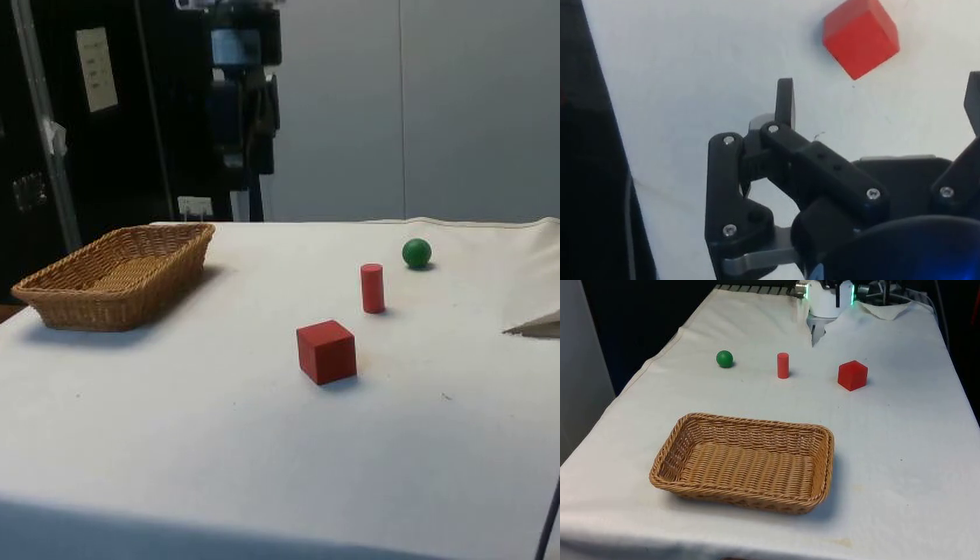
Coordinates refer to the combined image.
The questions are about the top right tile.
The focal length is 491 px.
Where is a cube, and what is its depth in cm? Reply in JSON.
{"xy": [860, 31], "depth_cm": 41.2}
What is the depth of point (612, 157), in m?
1.32
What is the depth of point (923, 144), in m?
0.55
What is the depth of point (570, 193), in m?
1.28
